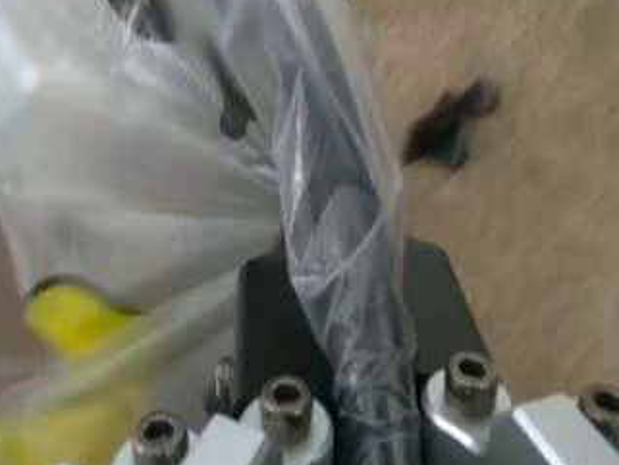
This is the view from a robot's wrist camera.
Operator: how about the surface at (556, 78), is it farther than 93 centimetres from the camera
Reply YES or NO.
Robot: NO
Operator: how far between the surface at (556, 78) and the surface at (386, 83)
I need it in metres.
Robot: 0.114 metres
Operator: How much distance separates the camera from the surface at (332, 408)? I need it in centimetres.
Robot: 9.5 centimetres
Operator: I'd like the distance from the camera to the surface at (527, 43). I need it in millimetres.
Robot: 434 millimetres
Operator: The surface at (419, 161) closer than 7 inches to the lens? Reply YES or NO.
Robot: NO
